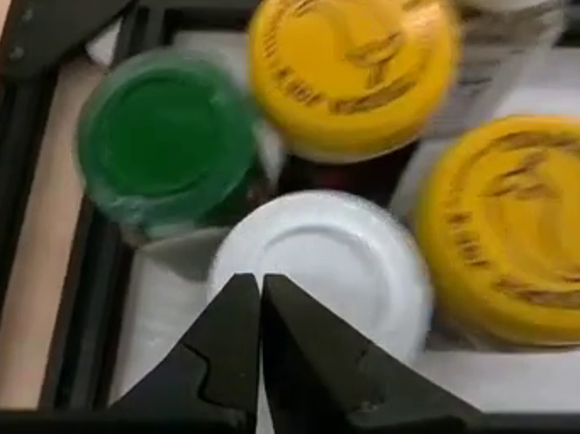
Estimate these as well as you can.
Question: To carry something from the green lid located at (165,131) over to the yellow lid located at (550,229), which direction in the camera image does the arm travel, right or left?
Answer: Right

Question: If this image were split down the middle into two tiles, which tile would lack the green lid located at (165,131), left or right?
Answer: Right

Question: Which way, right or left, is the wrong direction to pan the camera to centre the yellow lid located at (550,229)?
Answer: Left

